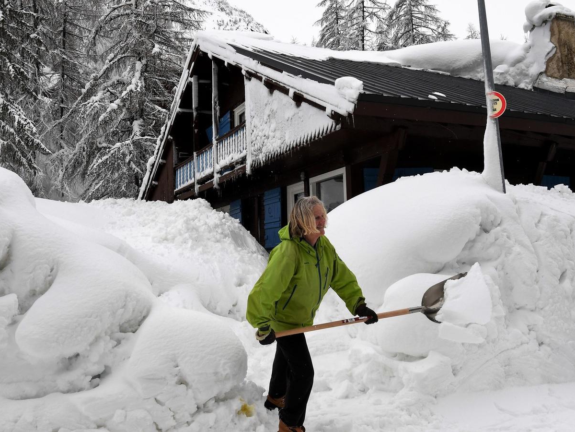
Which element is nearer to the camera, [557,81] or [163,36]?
[557,81]

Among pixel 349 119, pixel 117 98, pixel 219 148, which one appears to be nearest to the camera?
pixel 349 119

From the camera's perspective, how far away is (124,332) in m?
3.23

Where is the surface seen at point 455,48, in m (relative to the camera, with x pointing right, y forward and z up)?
(4.39, 11.83, 4.35)

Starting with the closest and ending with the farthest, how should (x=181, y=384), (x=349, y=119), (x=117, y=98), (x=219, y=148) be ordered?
1. (x=181, y=384)
2. (x=349, y=119)
3. (x=219, y=148)
4. (x=117, y=98)

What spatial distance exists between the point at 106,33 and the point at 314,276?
21.4m

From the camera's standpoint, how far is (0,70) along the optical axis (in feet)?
54.7

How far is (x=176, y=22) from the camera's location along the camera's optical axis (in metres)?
20.5

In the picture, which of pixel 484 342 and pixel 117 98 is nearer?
pixel 484 342

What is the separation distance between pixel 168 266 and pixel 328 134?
9.35 ft

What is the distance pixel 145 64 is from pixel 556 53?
49.3 ft

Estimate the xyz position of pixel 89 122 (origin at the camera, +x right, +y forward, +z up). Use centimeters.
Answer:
(-789, 1896, 372)

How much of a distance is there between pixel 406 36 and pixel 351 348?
912 inches

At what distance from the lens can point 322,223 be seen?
120 inches

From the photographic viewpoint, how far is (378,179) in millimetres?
6747

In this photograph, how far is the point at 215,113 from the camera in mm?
11951

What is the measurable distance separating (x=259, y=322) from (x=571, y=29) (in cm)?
1346

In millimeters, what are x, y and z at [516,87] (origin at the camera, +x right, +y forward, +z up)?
(6138, 12055, 3443)

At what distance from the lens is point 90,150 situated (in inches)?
779

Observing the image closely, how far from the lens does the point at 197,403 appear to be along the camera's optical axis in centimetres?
300

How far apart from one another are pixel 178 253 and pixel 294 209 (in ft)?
14.6

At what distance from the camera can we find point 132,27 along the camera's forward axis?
19.2 metres

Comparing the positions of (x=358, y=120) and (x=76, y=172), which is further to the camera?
(x=76, y=172)
